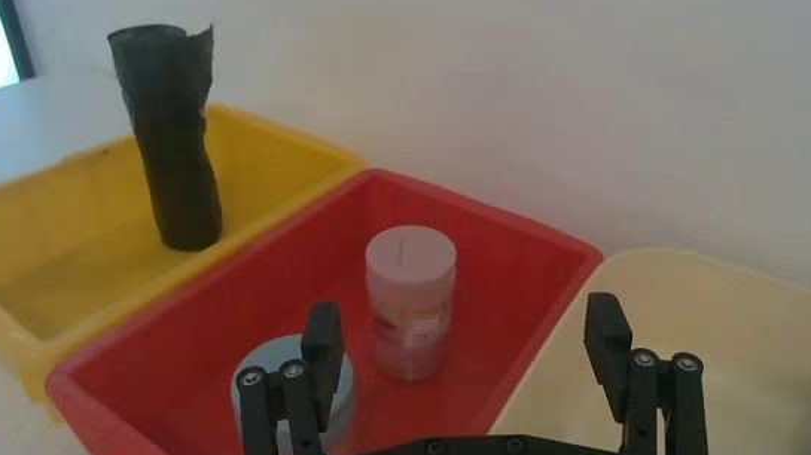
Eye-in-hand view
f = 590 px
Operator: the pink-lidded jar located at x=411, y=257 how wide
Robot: approximately 4.5 cm
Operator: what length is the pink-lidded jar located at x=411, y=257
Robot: approximately 9.1 cm
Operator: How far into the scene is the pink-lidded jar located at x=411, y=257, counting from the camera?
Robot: approximately 32.6 cm
